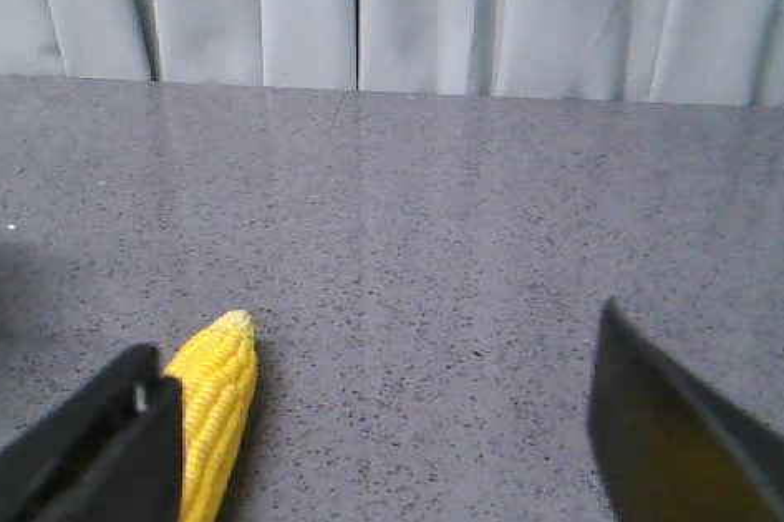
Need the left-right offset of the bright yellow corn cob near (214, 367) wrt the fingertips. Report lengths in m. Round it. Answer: 0.07 m to the left.
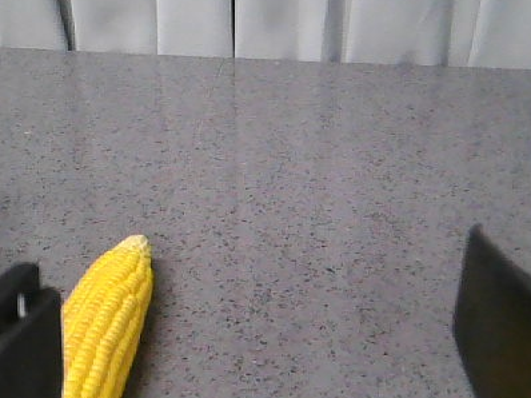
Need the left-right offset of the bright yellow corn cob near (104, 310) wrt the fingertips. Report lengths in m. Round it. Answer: 0.08 m to the left.
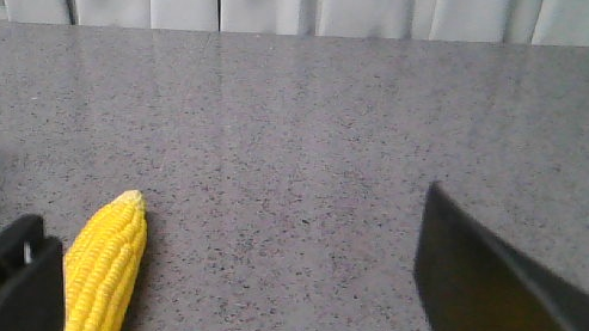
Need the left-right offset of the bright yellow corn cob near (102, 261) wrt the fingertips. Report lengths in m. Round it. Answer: 0.08 m to the left.
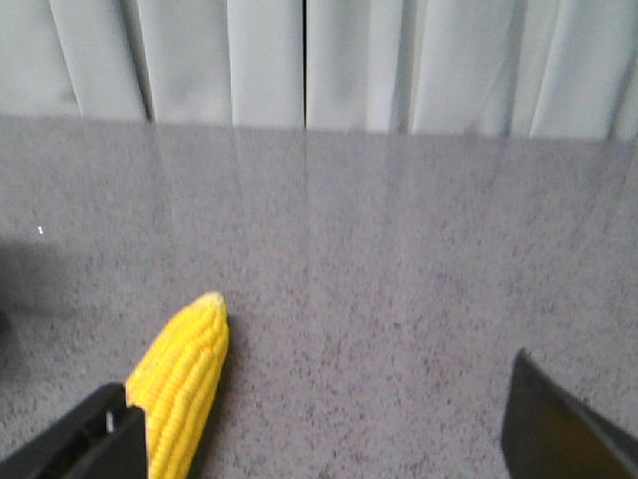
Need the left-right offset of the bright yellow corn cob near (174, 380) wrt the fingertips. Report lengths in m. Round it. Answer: 0.08 m to the left.
